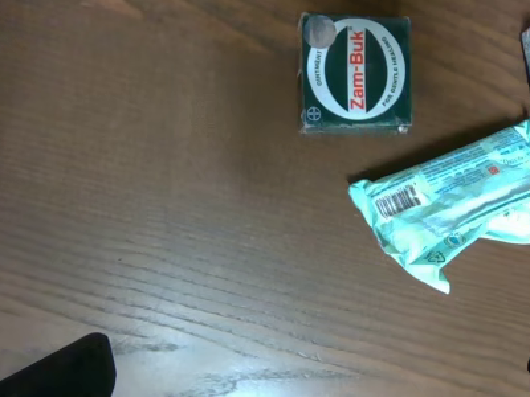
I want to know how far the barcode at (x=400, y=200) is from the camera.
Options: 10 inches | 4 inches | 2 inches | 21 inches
10 inches

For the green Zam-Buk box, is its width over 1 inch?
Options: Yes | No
Yes

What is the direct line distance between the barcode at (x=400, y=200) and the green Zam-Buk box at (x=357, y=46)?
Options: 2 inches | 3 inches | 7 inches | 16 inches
3 inches

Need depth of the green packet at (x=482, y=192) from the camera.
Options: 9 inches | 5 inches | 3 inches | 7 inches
9 inches

